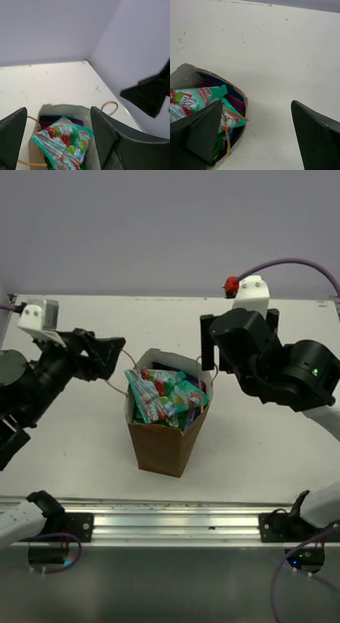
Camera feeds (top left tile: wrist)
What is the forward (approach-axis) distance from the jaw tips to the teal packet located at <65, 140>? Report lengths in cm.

Estimated 3 cm.

